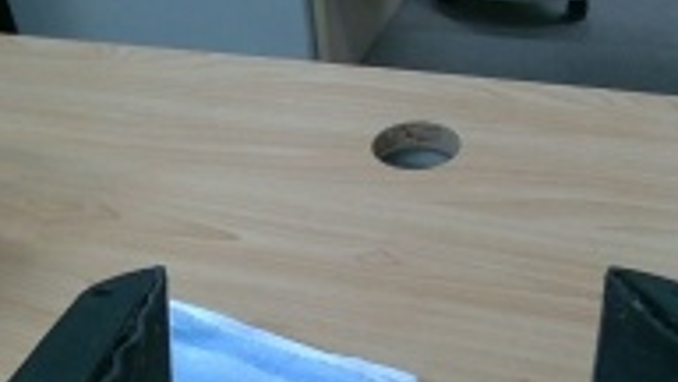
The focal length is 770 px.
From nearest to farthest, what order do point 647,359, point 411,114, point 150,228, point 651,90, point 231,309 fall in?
1. point 647,359
2. point 231,309
3. point 150,228
4. point 411,114
5. point 651,90

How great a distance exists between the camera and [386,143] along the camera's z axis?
0.44 meters

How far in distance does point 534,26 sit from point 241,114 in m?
1.51

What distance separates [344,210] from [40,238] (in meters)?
0.16

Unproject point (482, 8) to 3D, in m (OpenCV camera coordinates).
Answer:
(0.352, -0.444, 1.963)

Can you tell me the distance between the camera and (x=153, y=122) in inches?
19.15

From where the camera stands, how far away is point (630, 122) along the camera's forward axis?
439mm

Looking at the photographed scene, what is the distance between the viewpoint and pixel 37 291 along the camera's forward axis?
1.188 ft

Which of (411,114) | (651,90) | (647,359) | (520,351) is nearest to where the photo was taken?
(647,359)

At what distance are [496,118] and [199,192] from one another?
17.5 cm

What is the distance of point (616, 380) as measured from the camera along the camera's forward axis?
92 mm

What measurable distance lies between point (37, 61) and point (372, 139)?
0.939 ft

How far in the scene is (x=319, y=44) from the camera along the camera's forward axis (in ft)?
5.25

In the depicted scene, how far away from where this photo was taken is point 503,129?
443mm

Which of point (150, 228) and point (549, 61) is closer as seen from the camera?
point (150, 228)

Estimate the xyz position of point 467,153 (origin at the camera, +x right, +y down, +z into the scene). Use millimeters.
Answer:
(70, -19, 426)

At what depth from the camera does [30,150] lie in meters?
0.47

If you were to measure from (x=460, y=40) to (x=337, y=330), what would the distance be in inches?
62.48

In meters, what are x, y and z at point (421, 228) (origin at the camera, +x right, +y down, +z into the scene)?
(0.040, 0.019, 0.378)

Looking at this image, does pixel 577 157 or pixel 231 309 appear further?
pixel 577 157

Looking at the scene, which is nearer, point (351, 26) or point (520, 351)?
point (520, 351)

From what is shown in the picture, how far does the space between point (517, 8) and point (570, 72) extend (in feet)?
1.10

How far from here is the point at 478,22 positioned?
1904 millimetres
